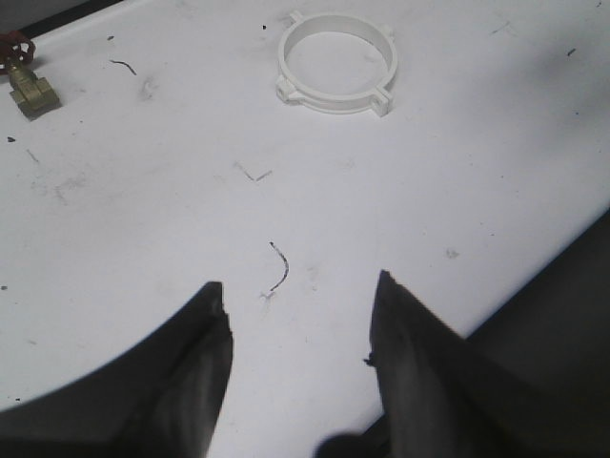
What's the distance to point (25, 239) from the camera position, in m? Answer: 0.380 meters
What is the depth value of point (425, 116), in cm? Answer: 45.9 centimeters
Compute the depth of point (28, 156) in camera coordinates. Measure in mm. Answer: 418 millimeters
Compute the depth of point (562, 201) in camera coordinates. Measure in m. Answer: 0.418 meters
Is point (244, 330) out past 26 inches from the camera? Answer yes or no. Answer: no
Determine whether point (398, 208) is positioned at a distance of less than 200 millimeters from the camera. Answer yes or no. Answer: no
